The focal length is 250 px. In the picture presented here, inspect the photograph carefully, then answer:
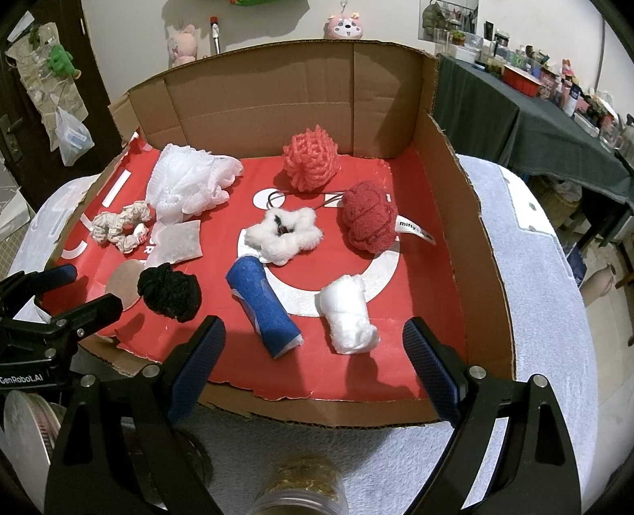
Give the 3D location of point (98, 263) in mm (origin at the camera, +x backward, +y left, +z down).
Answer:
(-189, 231, 9)

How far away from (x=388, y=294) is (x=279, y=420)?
0.118 meters

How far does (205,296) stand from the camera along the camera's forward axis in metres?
0.182

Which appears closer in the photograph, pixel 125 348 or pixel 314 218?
pixel 125 348

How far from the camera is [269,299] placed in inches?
6.41

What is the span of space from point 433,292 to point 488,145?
683 millimetres

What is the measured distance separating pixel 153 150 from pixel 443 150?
349 mm

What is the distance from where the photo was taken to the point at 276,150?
11.04 inches

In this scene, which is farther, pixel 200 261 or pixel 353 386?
pixel 200 261

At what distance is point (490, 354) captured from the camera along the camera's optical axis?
0.095 meters

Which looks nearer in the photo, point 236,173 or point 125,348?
point 125,348

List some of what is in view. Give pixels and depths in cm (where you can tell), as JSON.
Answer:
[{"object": "dark-clothed table", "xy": [516, 114]}, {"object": "white wad", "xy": [349, 314], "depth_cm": 15.0}, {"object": "blue foam roll", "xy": [263, 307], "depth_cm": 15.9}, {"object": "jar", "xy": [302, 491]}, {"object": "white star scrunchie", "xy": [283, 234]}, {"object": "coral mesh ball", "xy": [312, 157]}]

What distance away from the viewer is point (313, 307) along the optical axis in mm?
176

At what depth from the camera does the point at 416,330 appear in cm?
9.5

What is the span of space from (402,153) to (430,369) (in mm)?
249

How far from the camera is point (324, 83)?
20.7cm

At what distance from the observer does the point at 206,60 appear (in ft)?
0.598

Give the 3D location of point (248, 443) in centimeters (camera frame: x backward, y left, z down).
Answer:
(-12.5, 4.4, 12.1)
